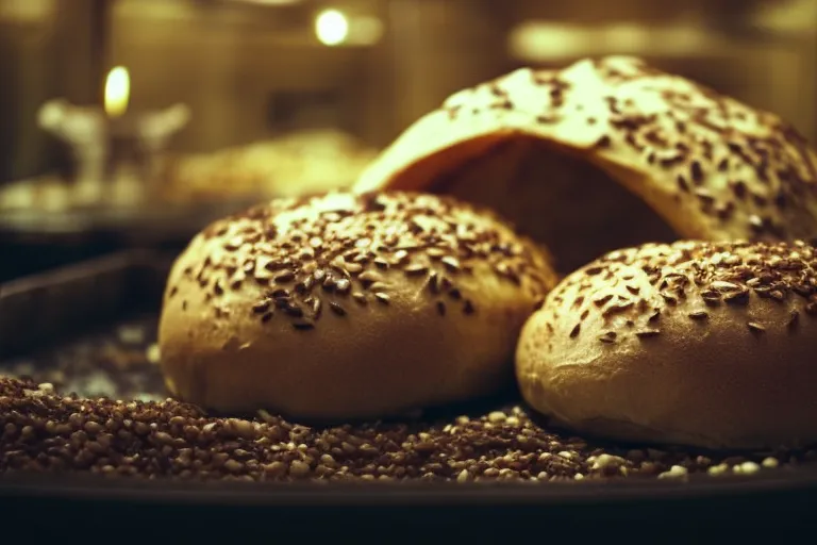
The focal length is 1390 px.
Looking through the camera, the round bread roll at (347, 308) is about 35 centimeters away.
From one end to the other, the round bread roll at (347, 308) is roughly 10 centimeters.
